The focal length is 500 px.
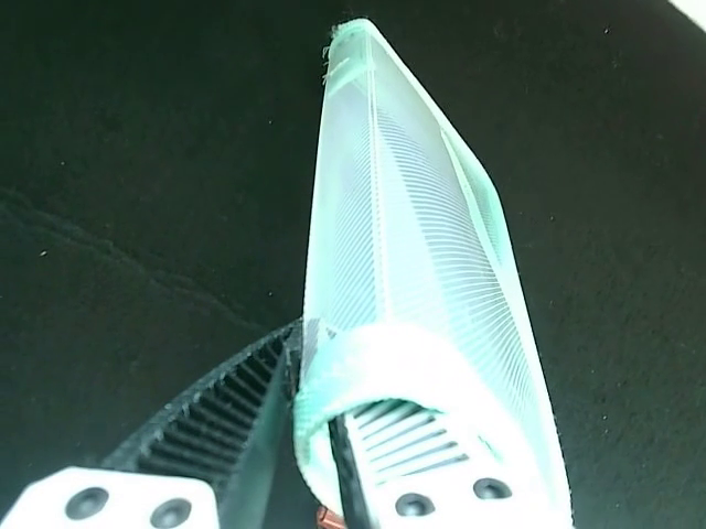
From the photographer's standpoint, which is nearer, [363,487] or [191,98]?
[363,487]

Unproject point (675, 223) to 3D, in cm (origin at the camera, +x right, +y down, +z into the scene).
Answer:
(19.1, -2.0, 28.7)

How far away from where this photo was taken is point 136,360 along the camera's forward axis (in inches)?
9.21

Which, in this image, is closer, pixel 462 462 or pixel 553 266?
pixel 462 462

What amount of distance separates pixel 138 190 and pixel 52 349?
8.2cm

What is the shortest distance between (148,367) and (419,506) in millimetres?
191

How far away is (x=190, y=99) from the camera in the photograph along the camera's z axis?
22.8 cm

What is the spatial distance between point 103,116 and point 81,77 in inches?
0.71

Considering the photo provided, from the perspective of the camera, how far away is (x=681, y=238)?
0.950ft

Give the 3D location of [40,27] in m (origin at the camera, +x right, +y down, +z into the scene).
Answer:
(-0.128, -0.099, 0.214)

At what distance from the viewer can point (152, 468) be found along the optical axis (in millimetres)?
83

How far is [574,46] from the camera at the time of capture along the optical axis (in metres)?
0.26

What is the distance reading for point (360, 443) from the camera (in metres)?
0.09

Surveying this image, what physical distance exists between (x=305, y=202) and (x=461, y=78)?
100mm

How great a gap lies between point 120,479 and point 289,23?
0.697 ft

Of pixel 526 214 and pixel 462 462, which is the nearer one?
pixel 462 462

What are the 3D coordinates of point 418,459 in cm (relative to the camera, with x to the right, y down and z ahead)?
(1.3, 3.5, 8.7)

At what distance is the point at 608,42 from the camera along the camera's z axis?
0.26m

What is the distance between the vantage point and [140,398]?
0.24 meters

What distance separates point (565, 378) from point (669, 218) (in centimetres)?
10.8

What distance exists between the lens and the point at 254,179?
0.24 metres
